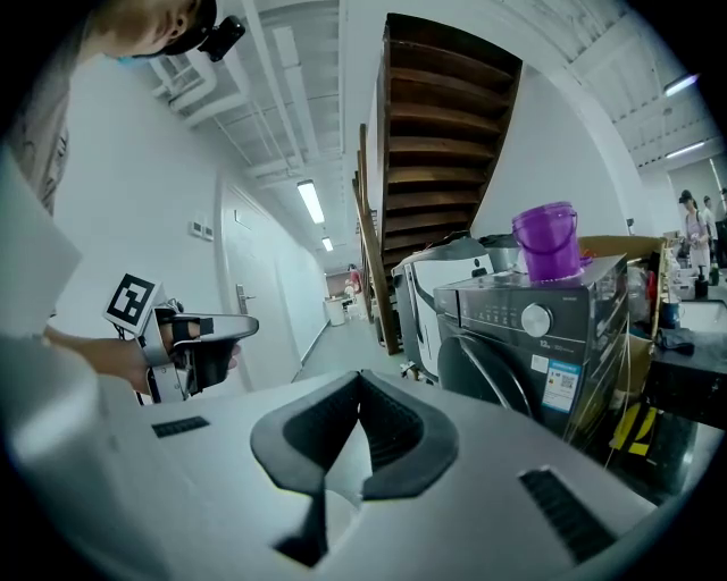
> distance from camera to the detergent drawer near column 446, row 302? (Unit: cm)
61 centimeters
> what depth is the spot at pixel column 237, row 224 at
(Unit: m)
1.32 meters
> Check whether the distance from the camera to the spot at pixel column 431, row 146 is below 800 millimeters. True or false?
false
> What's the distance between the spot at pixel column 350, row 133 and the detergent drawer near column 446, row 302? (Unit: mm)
1723 millimeters
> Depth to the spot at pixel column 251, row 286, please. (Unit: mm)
1442 millimeters
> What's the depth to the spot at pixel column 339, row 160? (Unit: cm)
189 centimeters
